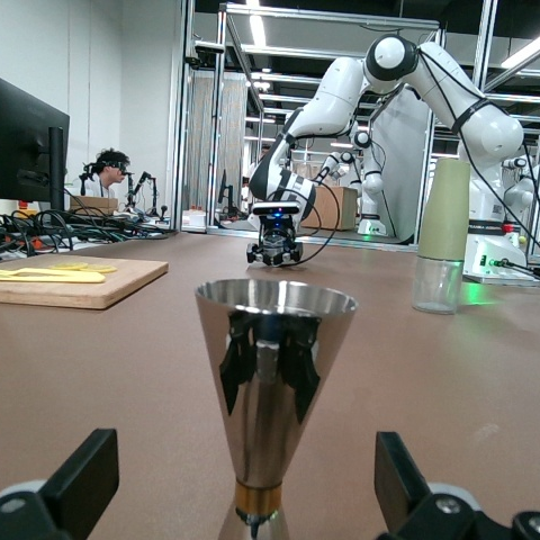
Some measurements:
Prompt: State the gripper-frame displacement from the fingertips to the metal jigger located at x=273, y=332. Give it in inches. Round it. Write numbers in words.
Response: right: zero inches, up: two inches, back: two inches

